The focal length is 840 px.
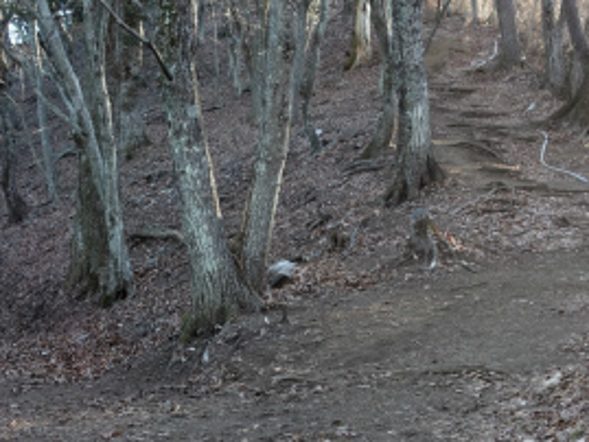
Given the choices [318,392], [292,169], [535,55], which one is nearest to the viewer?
[318,392]

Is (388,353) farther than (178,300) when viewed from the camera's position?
No

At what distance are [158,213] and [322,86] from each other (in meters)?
11.0

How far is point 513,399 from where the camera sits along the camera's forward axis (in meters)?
7.32

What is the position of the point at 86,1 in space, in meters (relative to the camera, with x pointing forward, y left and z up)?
(12.55, 3.09, 3.26)

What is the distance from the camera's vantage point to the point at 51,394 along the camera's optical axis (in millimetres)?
9690

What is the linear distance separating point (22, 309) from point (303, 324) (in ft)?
24.6

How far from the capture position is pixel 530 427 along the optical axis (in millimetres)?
6591

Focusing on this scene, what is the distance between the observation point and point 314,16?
3506 centimetres

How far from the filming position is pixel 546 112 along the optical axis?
20.8m

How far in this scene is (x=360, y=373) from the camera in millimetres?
8401

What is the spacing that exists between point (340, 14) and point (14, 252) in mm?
21895

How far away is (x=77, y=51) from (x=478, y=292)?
18.3 m

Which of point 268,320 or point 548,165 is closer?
point 268,320

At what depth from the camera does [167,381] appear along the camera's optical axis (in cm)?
947

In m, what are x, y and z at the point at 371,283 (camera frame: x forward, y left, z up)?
(11.11, -1.01, -0.83)

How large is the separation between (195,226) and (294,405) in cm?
274

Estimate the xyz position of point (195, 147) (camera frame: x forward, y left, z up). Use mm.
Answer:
(9700, 1136, 840)

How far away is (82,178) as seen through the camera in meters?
14.2

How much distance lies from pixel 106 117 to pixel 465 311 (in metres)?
6.64

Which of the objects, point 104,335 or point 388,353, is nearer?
point 388,353

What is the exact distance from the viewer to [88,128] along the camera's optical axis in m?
13.5

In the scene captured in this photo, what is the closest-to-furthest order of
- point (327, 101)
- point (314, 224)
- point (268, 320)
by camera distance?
1. point (268, 320)
2. point (314, 224)
3. point (327, 101)
